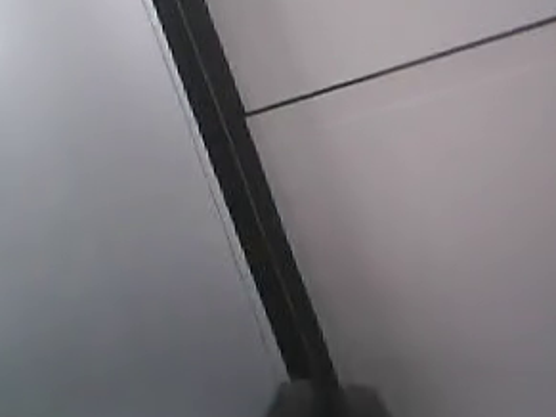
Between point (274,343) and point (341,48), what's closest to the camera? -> Point (341,48).
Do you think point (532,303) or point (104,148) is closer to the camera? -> Point (532,303).
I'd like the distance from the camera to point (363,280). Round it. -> 157 centimetres.
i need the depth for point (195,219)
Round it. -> 171 centimetres.
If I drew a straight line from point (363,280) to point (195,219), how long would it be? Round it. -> 34 centimetres.
